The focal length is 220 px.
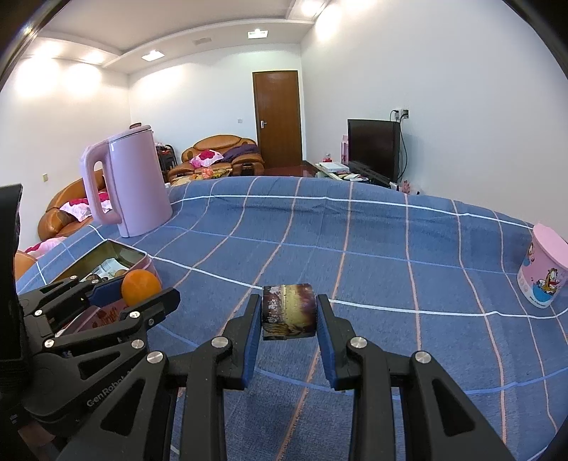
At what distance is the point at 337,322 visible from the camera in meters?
0.091

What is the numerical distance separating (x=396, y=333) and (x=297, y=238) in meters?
0.190

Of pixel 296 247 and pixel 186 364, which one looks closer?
pixel 186 364

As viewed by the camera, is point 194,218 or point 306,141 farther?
point 306,141

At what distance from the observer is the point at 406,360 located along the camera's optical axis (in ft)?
0.213

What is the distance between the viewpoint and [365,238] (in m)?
0.294

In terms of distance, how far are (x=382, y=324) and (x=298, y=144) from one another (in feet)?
14.605

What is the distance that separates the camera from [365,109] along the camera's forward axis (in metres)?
1.734

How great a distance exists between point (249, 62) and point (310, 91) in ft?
4.585

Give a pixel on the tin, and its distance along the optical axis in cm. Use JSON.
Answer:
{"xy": [117, 254], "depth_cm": 28.0}

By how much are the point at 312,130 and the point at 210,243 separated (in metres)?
3.801

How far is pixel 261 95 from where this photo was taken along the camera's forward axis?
137.06 inches

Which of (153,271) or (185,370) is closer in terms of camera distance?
(185,370)

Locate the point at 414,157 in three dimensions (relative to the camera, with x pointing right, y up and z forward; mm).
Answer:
(902, 608, 1254)

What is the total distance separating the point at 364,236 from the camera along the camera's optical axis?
0.297 m

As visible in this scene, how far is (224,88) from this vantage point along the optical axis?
3253mm

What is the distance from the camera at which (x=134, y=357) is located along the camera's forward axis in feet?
0.231

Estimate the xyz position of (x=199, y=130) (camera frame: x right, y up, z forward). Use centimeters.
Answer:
(-167.4, 218.2, 355.0)
